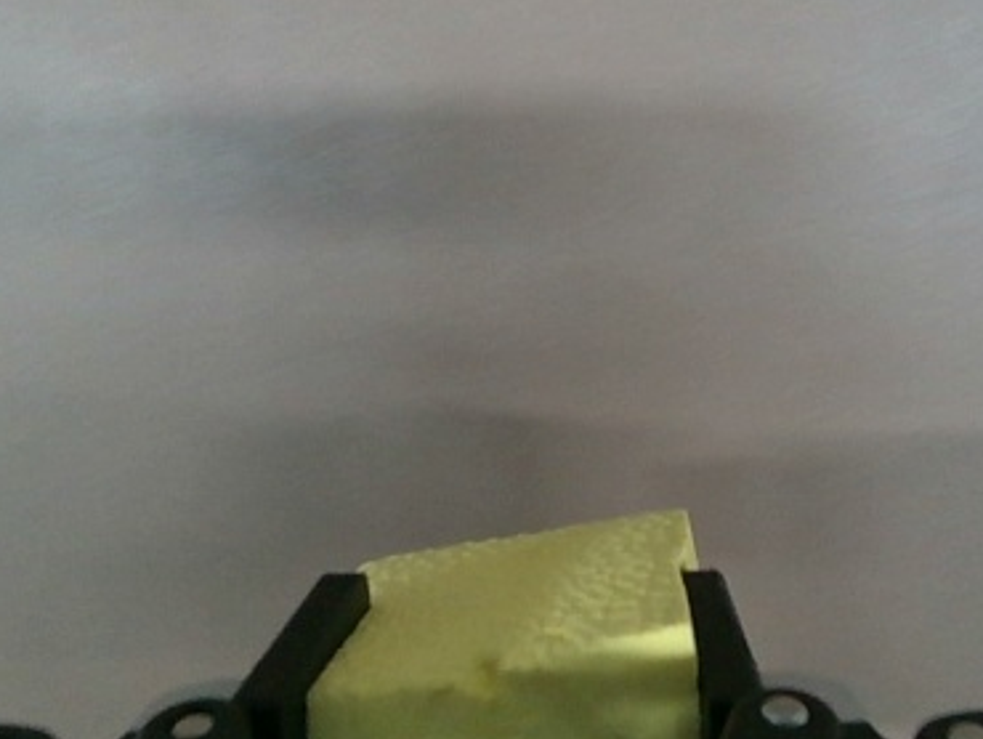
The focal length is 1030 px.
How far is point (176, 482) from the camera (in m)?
0.27
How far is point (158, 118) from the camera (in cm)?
25.6
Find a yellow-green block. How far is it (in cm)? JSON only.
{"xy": [508, 705], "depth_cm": 12.5}
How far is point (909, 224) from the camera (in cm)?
23.0
